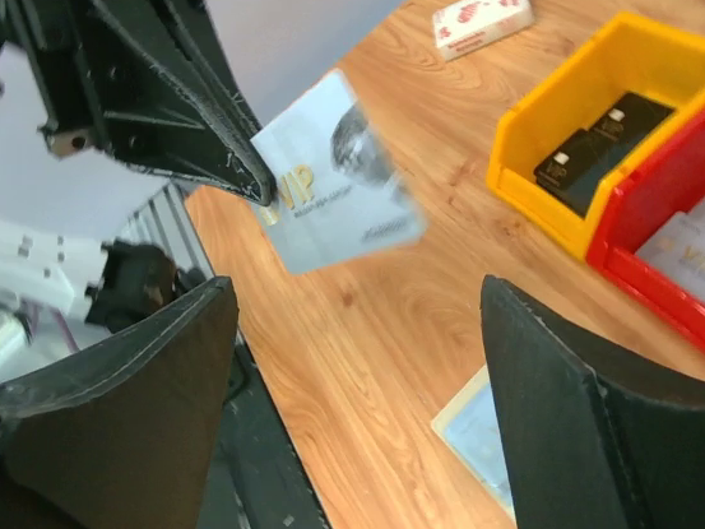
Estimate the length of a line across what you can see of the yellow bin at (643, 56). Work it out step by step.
Physical size: about 18.2 cm
Opposite edges: (522, 212), (678, 29)
Size in pixels = sqrt((678 - 522)^2 + (212 - 29)^2) = 240 px
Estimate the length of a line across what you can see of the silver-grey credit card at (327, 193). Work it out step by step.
Physical size: about 5.6 cm
Opposite edges: (281, 113), (362, 255)
Size in pixels = sqrt((362 - 281)^2 + (255 - 113)^2) = 163 px
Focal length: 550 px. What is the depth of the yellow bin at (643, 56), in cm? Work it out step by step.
Depth = focal length * physical size / size in pixels = 550 * 18.2 / 240 = 41.7 cm
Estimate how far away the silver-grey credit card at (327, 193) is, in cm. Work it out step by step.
Depth = focal length * physical size / size in pixels = 550 * 5.6 / 163 = 18.9 cm
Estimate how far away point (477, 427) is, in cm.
40.1
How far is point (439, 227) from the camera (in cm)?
53.4
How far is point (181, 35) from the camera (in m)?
0.20
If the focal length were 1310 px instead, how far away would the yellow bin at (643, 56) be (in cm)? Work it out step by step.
Depth = focal length * physical size / size in pixels = 1310 * 18.2 / 240 = 99.3 cm
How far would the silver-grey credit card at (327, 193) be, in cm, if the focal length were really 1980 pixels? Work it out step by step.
Depth = focal length * physical size / size in pixels = 1980 * 5.6 / 163 = 68.0 cm
